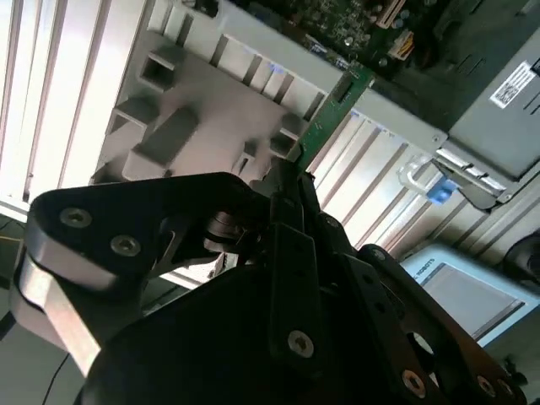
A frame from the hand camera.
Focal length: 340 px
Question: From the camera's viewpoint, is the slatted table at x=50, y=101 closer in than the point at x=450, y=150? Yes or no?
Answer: no

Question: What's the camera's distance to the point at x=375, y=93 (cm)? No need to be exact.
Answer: 20 centimeters

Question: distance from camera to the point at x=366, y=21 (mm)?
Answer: 317 millimeters

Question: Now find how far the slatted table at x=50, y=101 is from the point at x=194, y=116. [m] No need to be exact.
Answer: 0.17 meters

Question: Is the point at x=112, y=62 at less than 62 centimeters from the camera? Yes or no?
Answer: yes

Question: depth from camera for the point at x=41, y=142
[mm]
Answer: 412 millimeters

